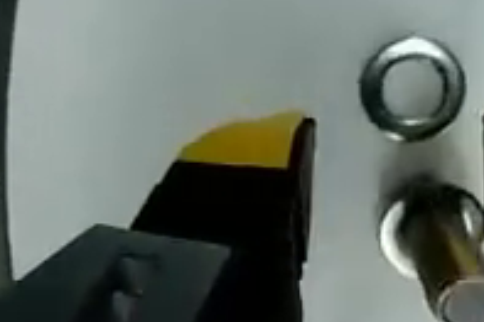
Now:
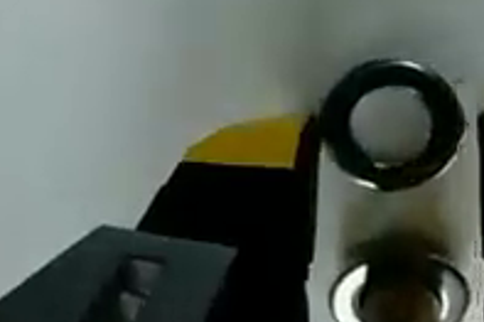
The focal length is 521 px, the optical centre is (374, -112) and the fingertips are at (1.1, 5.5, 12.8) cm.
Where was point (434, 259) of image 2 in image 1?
[456, 190]
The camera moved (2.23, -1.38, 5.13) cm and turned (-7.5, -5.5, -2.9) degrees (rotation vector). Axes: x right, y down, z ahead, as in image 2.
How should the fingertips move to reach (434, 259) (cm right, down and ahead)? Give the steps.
In image 1: (456, 190)
Lens distortion: too large to triangulate
Depth by eye ≈ 10.7 cm
Right of the camera ≈ 1.5 cm
Down from the camera ≈ 9.4 cm
From the fingertips = (right, down, depth) - fingertips = (1.5, 9.4, 10.7) - (1.1, 5.5, 12.8) = (0.4, 3.9, -2.1) cm
Between the fingers? no
